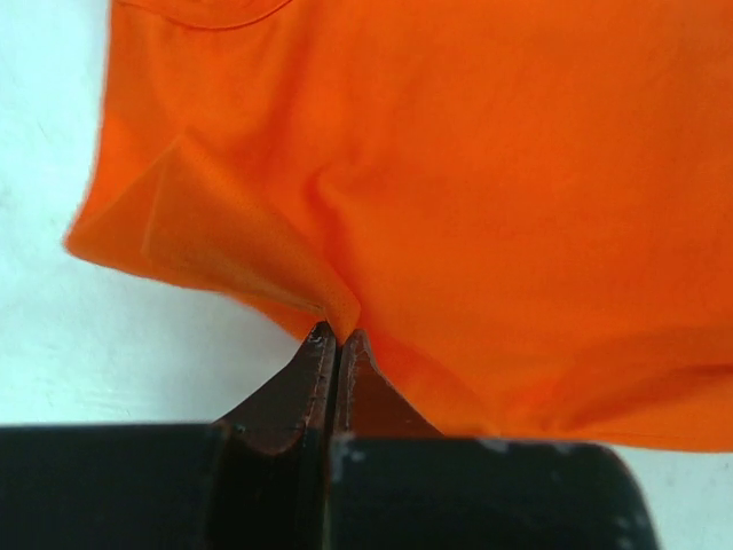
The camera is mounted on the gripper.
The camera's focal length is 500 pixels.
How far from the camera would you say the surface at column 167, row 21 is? 21.2 cm
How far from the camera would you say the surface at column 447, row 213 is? 23.5 cm
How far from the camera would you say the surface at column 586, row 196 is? 24.3 cm
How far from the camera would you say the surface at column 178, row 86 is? 21.2 cm
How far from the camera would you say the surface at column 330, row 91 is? 22.7 cm
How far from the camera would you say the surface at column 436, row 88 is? 23.2 cm
